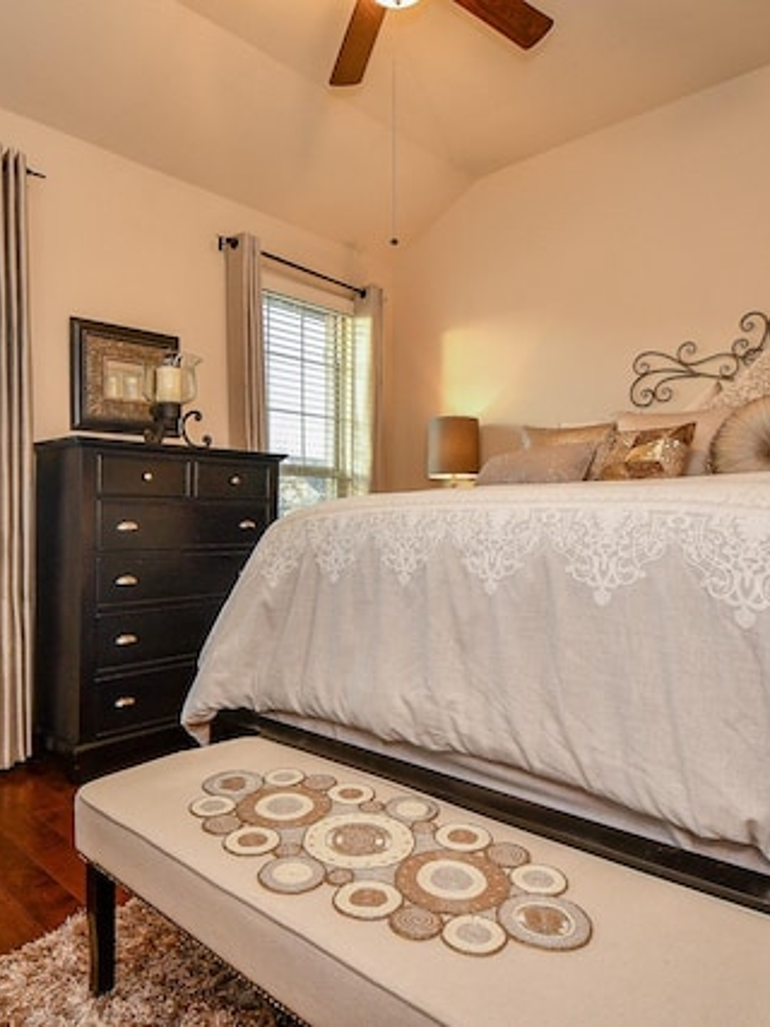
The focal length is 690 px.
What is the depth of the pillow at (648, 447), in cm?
254.5
